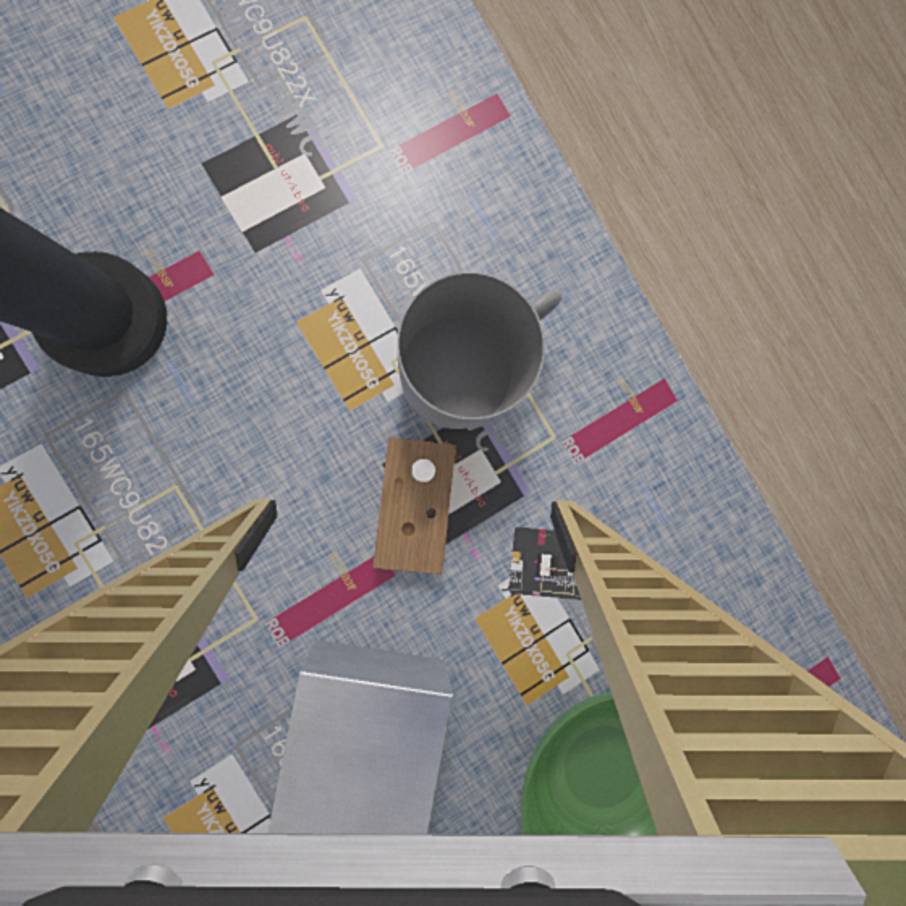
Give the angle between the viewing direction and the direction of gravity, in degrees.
around 6 deg
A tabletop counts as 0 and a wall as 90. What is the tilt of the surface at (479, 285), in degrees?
around 90 deg
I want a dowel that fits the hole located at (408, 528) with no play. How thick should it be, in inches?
around 0.4 inches
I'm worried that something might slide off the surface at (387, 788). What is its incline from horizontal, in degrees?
around 0 deg
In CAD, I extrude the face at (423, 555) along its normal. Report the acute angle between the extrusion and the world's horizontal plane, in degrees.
around 90 deg
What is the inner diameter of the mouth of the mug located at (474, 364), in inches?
around 3.6 inches
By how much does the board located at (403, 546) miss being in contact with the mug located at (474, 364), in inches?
around 0.5 inches
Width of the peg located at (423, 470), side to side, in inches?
around 0.6 inches
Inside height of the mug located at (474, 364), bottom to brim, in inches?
around 3.6 inches
